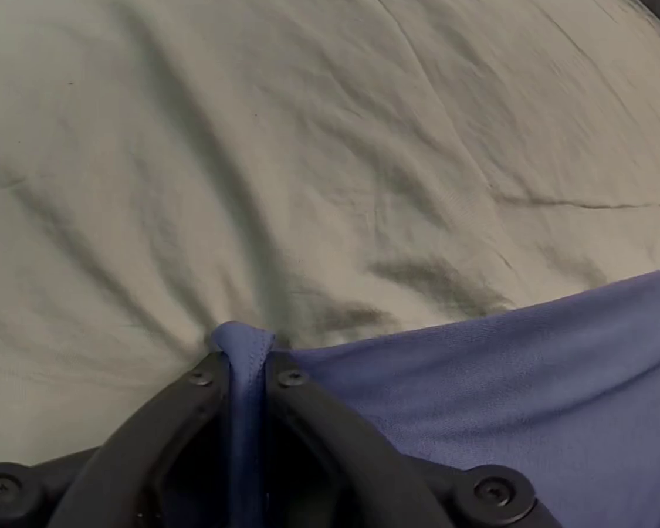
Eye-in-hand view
- How far is the spot at pixel (32, 104) located from the spot at pixel (452, 209)? (Unit: centimeters) No need to be exact. Number only.
= 23
- How far is the spot at pixel (156, 278) located from the spot at pixel (488, 91)? (Unit: centimeters) No need to be exact. Number only.
= 20
- How far is the spot at pixel (345, 285) located from the spot at pixel (26, 28)? (Unit: centimeters) No need to be exact. Number only.
= 35
- Distance of the spot at pixel (488, 91) from camera < 30 centimetres? (Y/N)
= Y
- From the camera, how far is the spot at pixel (452, 209)? (Unit: centimeters) No need to be exact. Number only.
= 13
- What's the camera depth reading for the spot at pixel (26, 28)? (Unit: centimeters) No need to be exact. Number only.
= 15
- Say the depth of the spot at pixel (345, 285). (Unit: centimeters) No need to be exact. Number only.
= 12
